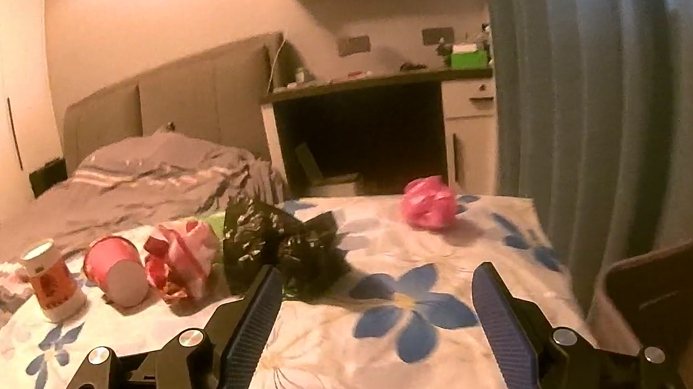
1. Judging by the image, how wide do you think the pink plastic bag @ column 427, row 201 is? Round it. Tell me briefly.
Maybe 6 cm.
